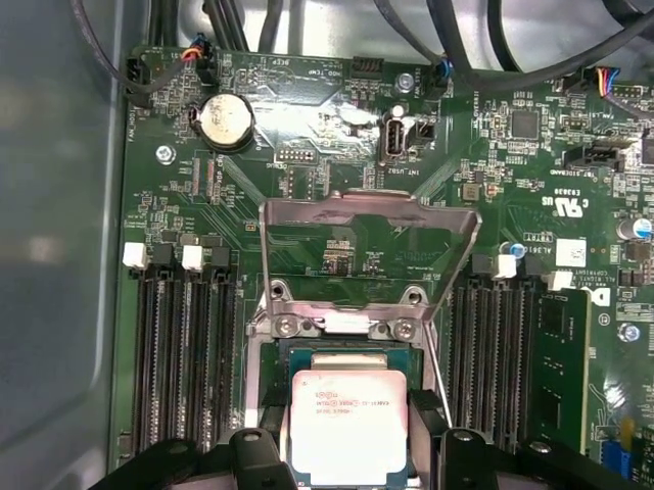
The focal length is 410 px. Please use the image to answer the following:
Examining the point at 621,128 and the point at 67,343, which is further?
the point at 621,128

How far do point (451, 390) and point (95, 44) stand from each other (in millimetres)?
180

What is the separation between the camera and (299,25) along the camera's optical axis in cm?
18.1

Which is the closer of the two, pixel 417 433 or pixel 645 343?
pixel 417 433

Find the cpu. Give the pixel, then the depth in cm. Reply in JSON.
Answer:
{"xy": [349, 427], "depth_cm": 14.7}

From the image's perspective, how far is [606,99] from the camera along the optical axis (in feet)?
0.567

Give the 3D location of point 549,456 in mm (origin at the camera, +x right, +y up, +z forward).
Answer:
(54, -50, 97)

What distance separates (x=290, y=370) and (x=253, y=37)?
0.473 ft

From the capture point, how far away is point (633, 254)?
0.169m

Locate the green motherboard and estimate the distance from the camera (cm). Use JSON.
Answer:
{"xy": [185, 203], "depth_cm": 16.2}

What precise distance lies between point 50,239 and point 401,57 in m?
0.155

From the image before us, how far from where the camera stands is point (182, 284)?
0.157 m

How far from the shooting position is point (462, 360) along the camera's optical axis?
6.49 inches

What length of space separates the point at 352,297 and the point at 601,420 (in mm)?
120

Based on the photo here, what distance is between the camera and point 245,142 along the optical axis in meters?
0.162

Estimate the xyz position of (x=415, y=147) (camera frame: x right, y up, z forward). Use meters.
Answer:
(0.037, 0.043, 0.168)

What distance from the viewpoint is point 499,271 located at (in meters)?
0.150

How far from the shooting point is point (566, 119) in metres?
0.172

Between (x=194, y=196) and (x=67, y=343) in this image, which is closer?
(x=67, y=343)
